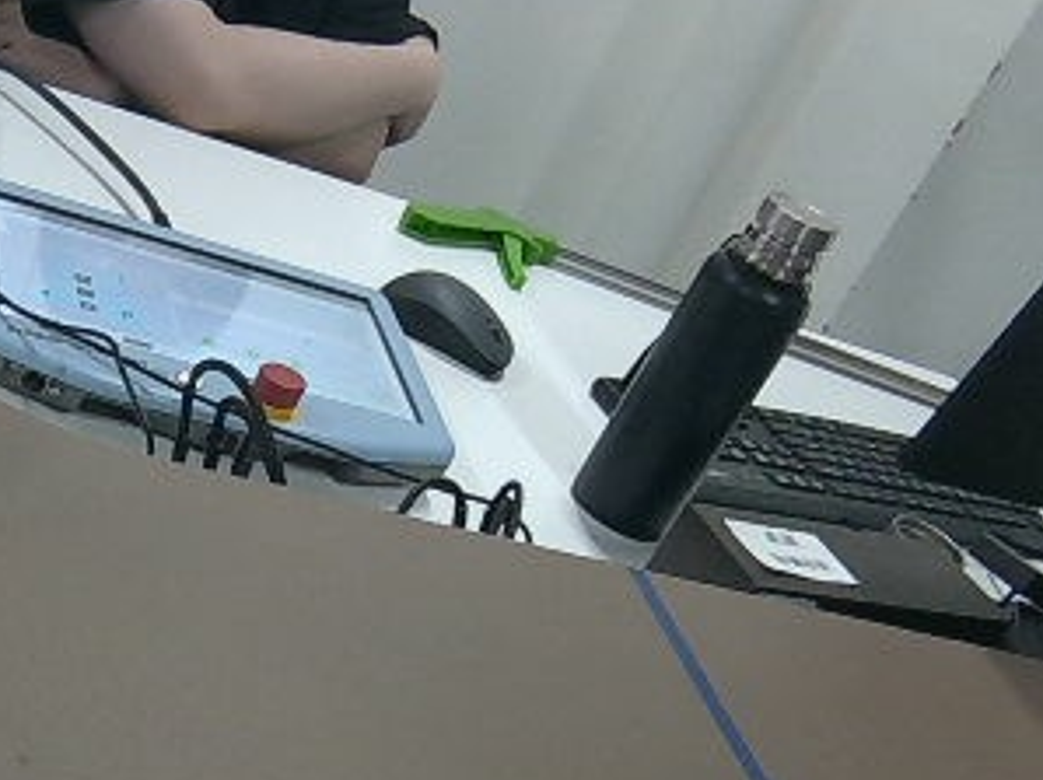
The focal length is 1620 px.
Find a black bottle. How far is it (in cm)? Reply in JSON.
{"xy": [740, 316], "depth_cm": 97.7}
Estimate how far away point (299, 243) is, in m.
1.229
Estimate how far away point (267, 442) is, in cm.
72.2
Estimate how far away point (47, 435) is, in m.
0.652
